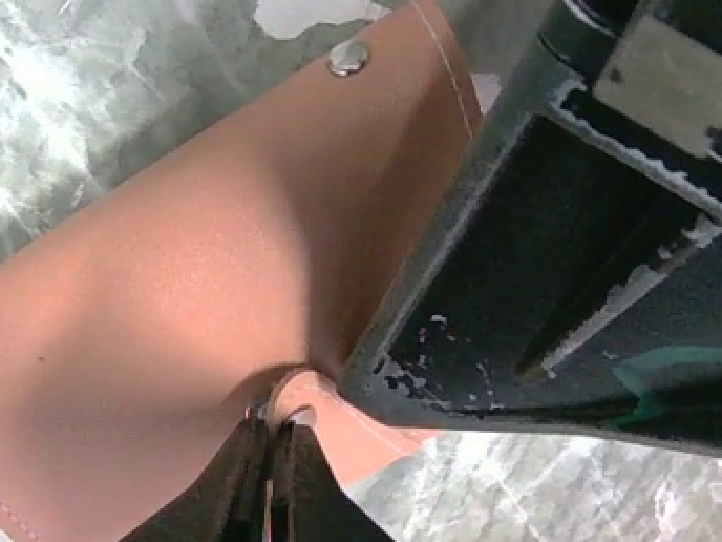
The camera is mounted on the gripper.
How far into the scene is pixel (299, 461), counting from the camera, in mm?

118

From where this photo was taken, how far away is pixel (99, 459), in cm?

14.6

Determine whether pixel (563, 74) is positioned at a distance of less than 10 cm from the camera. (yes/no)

Yes

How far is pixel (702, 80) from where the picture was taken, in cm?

6.3

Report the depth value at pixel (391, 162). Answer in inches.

5.4

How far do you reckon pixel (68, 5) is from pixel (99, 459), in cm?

7.7

